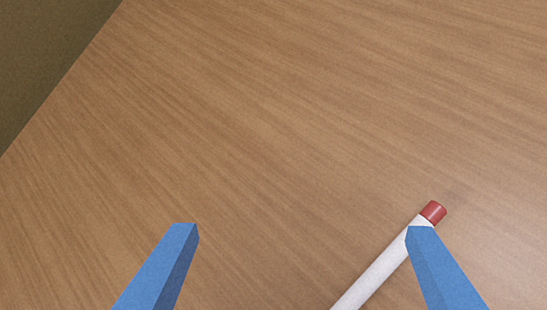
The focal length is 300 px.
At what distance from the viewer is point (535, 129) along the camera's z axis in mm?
185

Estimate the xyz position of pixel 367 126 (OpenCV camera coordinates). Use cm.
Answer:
(7.5, -2.2, 23.6)

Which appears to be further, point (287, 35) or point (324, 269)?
point (287, 35)

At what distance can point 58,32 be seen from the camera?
1.498ft

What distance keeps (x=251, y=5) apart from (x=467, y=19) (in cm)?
21.4

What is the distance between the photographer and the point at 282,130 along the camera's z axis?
0.884ft

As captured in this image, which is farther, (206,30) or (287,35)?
(206,30)

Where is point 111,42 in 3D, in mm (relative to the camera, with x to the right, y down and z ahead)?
(-214, -148, 436)

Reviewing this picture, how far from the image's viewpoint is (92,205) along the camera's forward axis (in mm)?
343

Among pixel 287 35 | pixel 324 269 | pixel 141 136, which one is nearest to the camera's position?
pixel 324 269

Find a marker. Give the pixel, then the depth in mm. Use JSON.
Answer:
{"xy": [374, 276], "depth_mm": 186}

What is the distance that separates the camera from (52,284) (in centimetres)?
32.8

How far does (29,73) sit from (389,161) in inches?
19.57

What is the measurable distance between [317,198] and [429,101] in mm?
111

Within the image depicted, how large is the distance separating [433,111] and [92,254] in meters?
0.34

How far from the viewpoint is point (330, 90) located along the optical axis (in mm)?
262

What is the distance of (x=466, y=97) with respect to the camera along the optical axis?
0.689 ft

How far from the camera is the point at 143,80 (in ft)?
1.24
